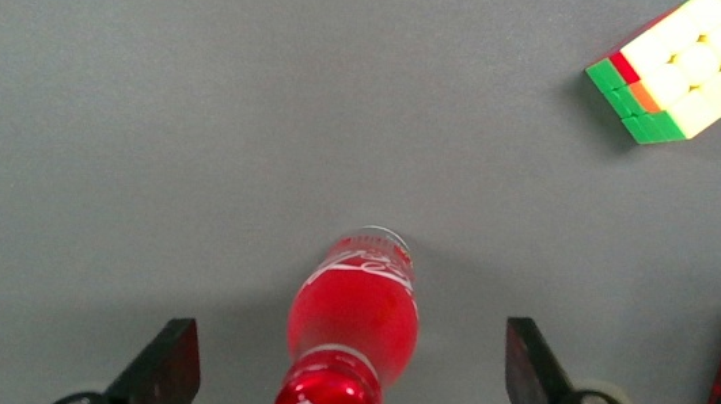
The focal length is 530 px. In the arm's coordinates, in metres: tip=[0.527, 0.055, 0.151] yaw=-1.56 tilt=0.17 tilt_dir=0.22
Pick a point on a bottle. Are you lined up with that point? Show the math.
Bottle: pixel (353, 316)
Spot straight below the gripper: (354, 306)
Error right in the picture ≈ 0.000 m
Error up in the picture ≈ -0.003 m
Picture right, in the arm's axes = (cos(yaw), sin(yaw)) = (cos(-1.56), sin(-1.56)) = (0.011, -1.000)
Picture up, in the arm's axes = (-sin(yaw), cos(yaw)) = (1.000, 0.011)
Move = error right · picture right + error up · picture up = 0.000 · (0.011, -1.000) + (-0.003) · (1.000, 0.011) = (-0.003, 0.000) m
Goal = tip + move = (0.527, 0.055) + (-0.003, 0.000) = (0.524, 0.055) m
Length of the move = √((-0.003)² + 0.000²) = 0.003 m
Lined up (within 0.02 m)? 0.003 < 0.02, so yes
